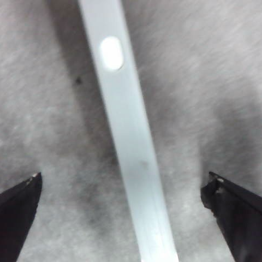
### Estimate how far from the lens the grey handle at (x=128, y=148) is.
12.3 cm

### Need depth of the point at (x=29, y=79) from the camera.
13.5 cm

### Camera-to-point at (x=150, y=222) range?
12.6 cm

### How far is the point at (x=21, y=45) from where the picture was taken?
13.6 cm

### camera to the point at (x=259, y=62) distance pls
14.1 cm

